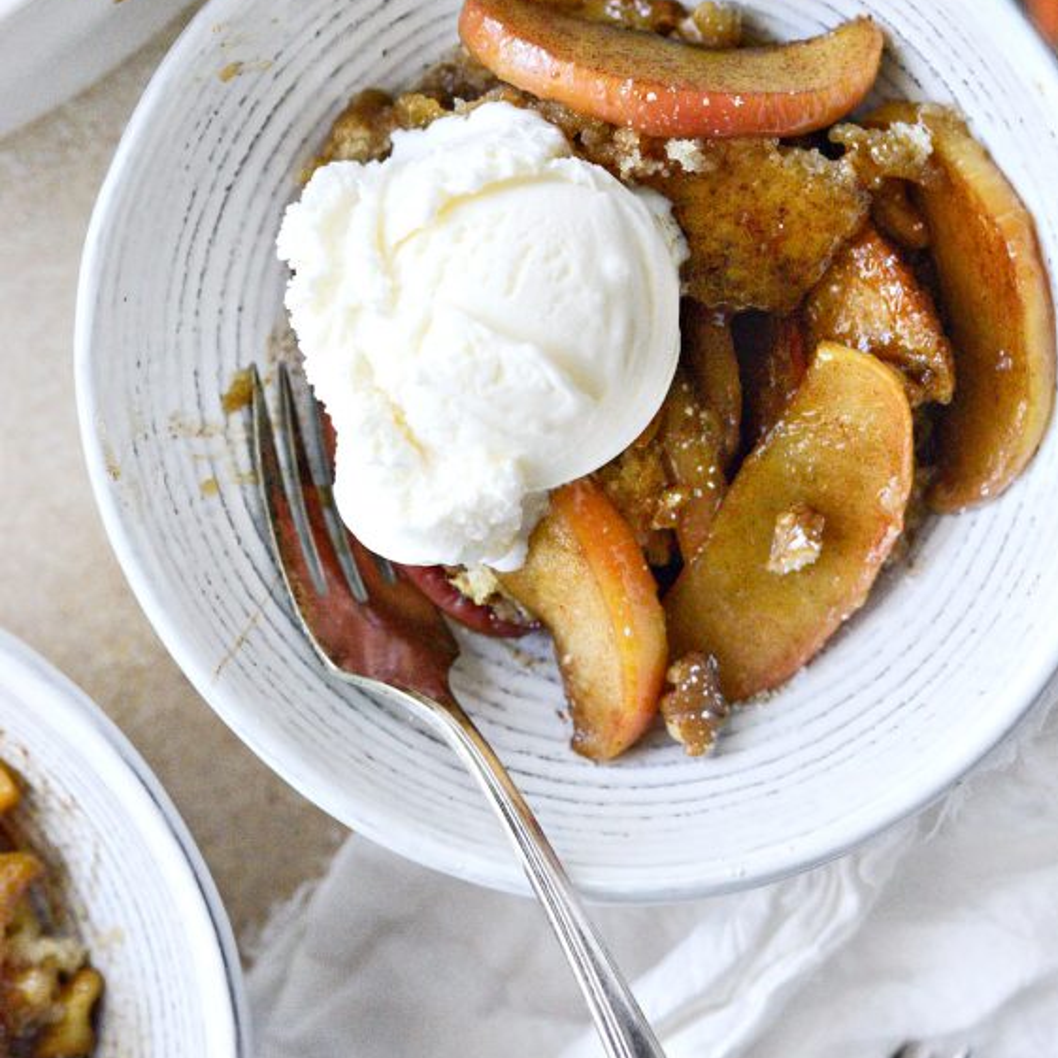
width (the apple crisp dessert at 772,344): 12.4 cm.
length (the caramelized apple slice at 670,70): 6.6 cm.
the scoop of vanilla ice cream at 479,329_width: 6.4 cm.
